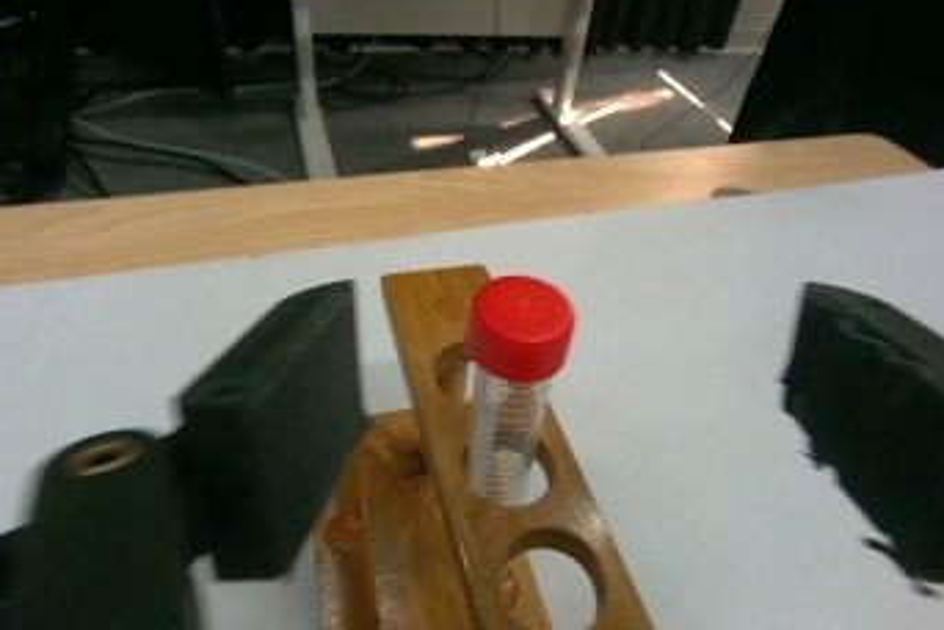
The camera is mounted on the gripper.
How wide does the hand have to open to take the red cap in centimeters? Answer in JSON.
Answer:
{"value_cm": 2}
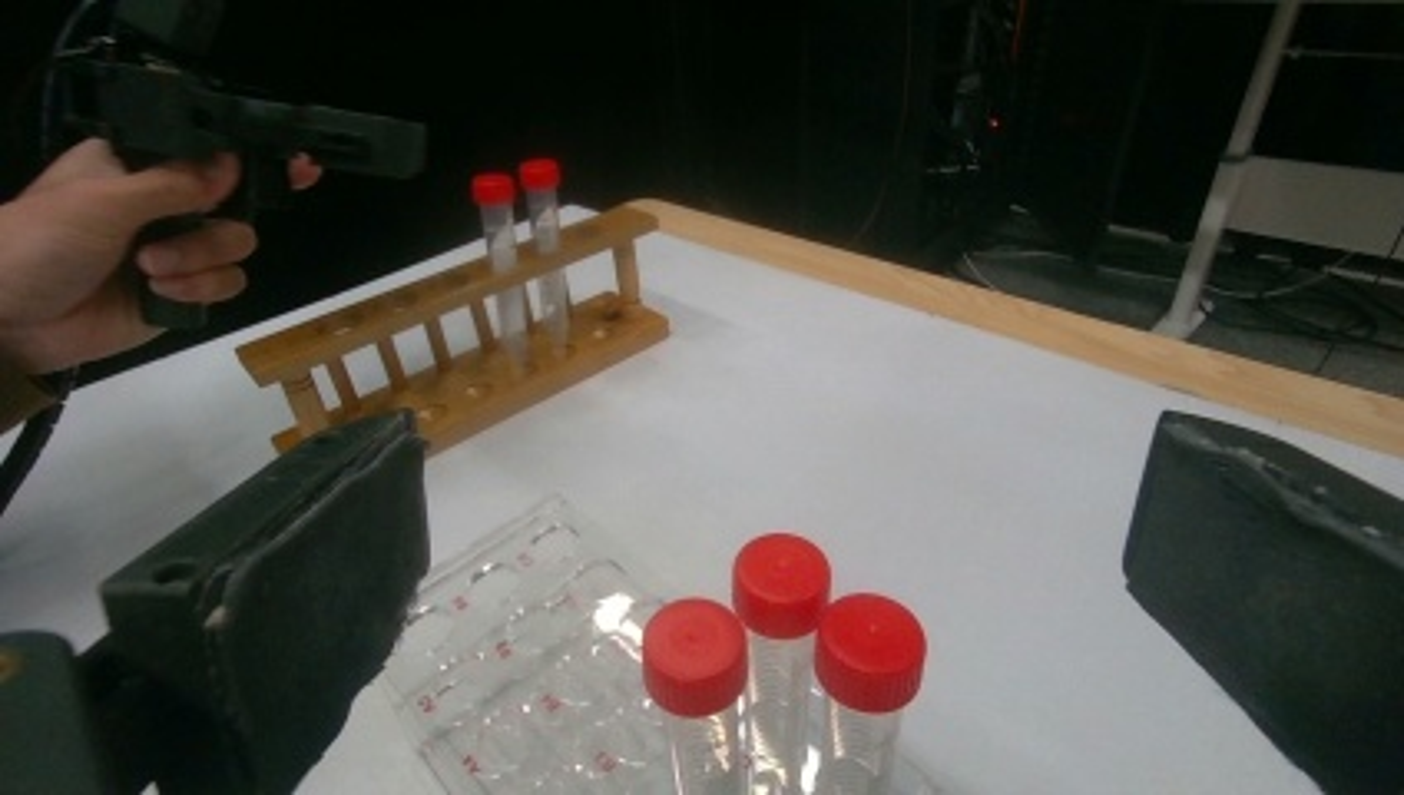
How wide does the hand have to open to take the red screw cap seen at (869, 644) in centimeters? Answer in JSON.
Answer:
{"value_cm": 2}
